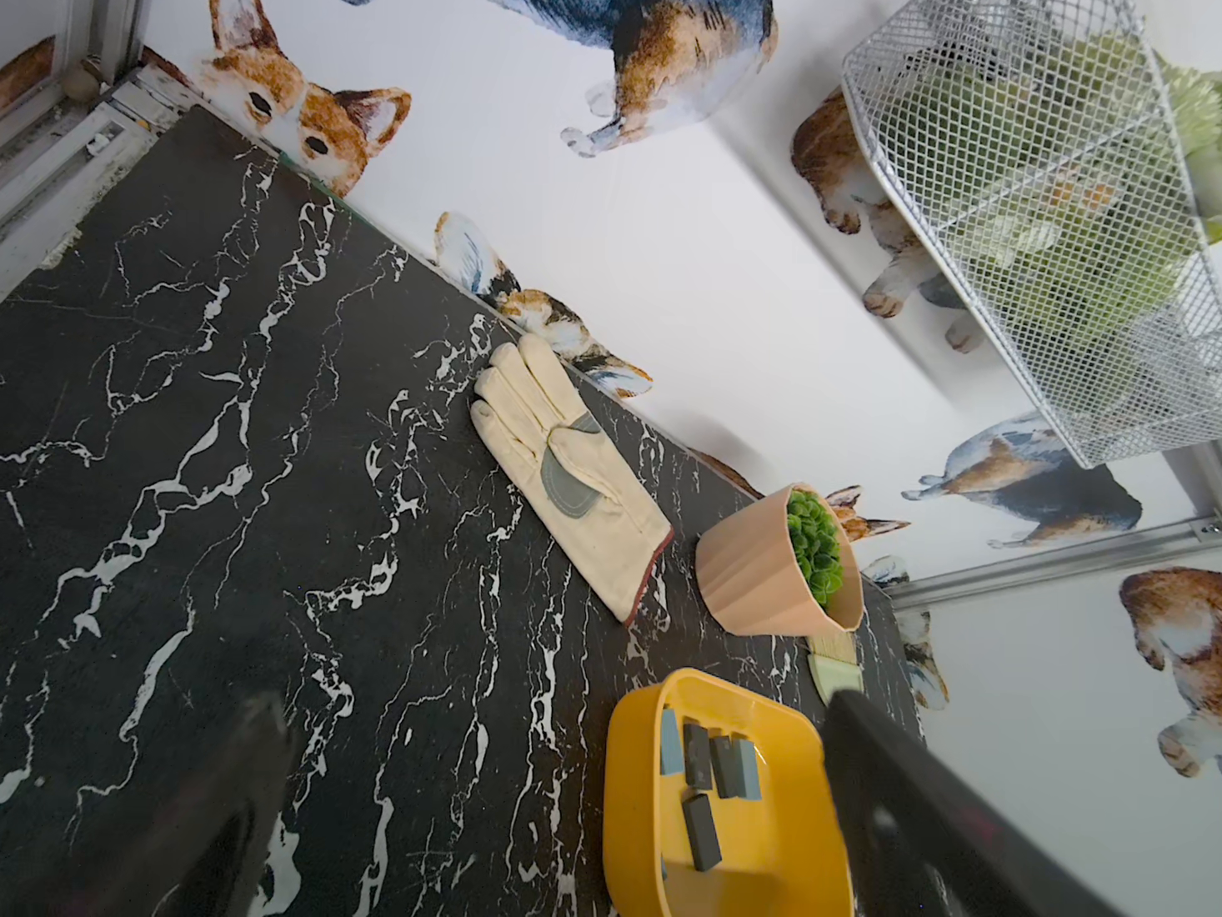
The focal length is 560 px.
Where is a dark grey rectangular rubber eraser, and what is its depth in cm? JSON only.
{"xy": [698, 807], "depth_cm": 45.6}
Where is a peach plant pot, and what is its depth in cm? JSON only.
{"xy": [748, 571], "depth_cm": 53.0}
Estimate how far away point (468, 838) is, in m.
0.34
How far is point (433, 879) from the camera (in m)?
0.32
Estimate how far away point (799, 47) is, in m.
0.38
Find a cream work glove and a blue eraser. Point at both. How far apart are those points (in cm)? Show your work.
Cream work glove: pixel (553, 449), depth ≈ 50.8 cm
Blue eraser: pixel (748, 748), depth ≈ 52.3 cm
Offset across the image ≈ 32.0 cm
Depth offset = 52.3 - 50.8 = 1.5 cm
Total distance = √(offset across the image² + depth offset²) = √(32.0² + 1.5²) = 32.0 cm
